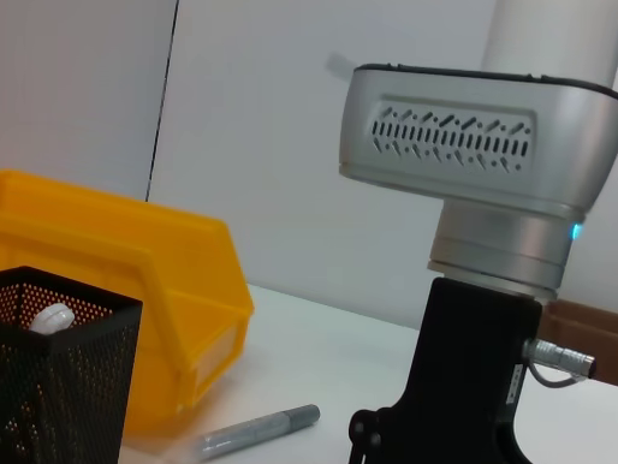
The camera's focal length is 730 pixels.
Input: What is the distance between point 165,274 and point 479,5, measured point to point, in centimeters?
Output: 43.9 centimeters
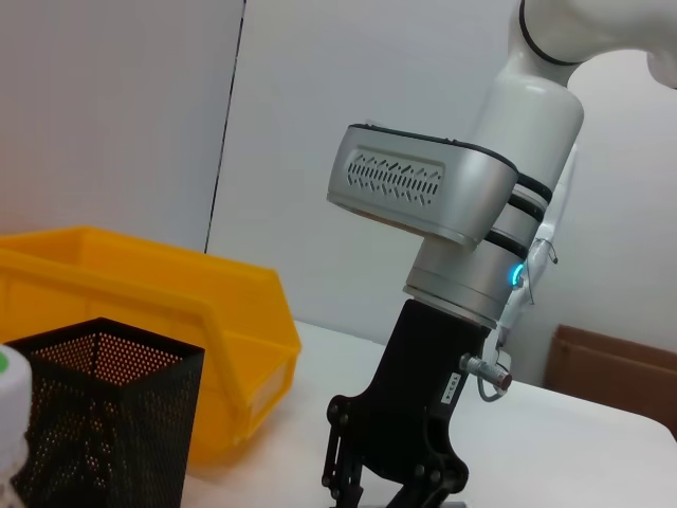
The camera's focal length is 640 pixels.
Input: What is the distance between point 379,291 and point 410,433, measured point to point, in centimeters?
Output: 47.9 centimeters
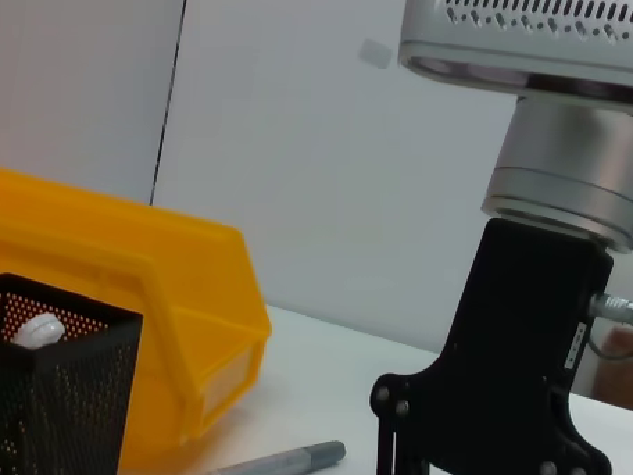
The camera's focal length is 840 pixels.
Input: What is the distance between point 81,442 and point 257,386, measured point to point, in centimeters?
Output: 29.2 centimeters
